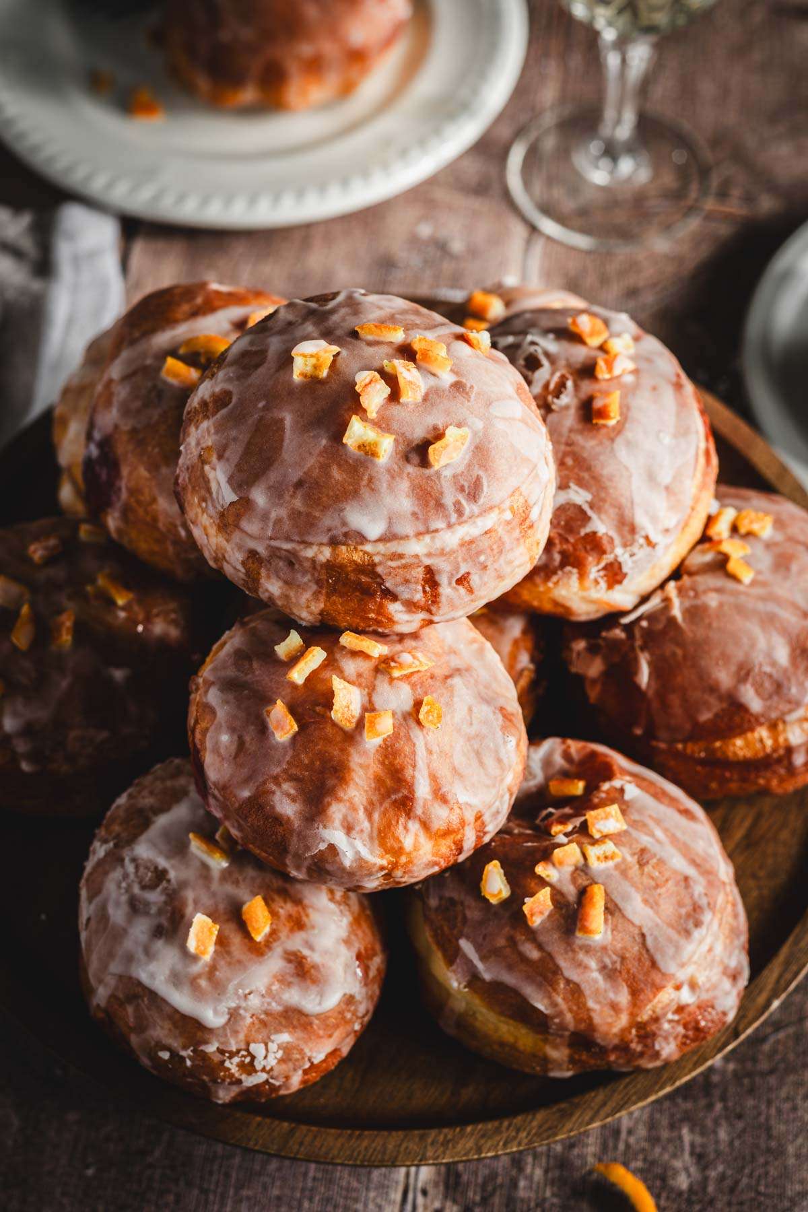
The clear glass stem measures 12 millimetres across.
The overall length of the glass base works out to 69 millimetres.
